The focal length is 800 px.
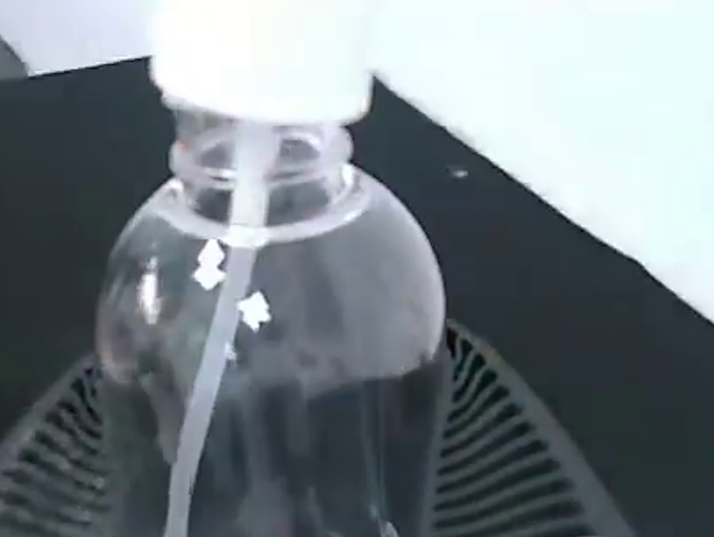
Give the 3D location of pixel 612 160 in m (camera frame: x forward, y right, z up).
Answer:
(0.450, 0.141, 0.060)

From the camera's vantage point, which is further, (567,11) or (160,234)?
(567,11)

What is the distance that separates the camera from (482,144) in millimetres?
509

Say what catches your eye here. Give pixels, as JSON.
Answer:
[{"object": "clear bottle", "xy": [271, 319]}]

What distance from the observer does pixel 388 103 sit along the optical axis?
0.490m

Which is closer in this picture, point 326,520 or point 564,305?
point 326,520

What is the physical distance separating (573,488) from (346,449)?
0.027m

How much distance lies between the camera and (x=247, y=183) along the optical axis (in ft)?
0.290

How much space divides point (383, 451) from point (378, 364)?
13 millimetres

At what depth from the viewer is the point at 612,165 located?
0.450 metres

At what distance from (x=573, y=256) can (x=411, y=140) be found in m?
0.114

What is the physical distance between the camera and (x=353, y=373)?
0.099m

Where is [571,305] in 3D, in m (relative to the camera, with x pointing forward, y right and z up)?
(0.384, 0.100, -0.017)

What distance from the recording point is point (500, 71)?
483 mm

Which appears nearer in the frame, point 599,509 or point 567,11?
point 599,509

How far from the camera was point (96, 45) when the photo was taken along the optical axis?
79.6 centimetres

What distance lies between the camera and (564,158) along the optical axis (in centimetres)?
46.9
